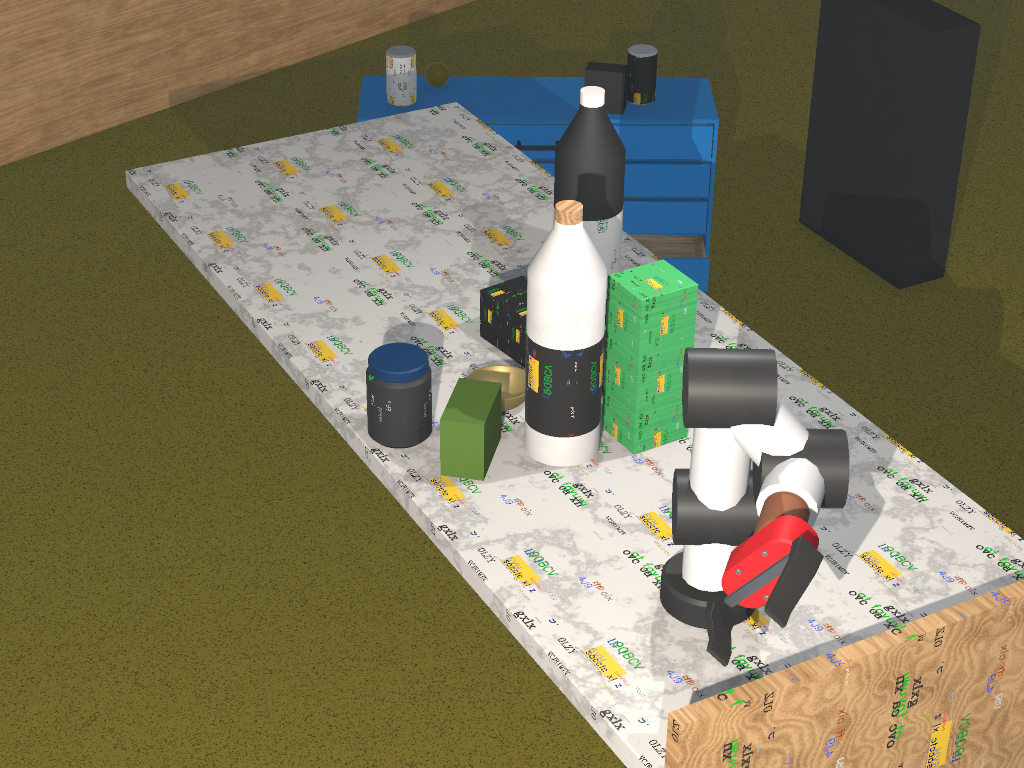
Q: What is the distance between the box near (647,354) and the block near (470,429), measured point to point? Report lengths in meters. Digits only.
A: 0.22
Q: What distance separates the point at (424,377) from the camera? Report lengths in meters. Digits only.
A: 2.21
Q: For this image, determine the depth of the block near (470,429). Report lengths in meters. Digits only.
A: 2.16
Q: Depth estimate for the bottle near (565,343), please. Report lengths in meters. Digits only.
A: 2.13
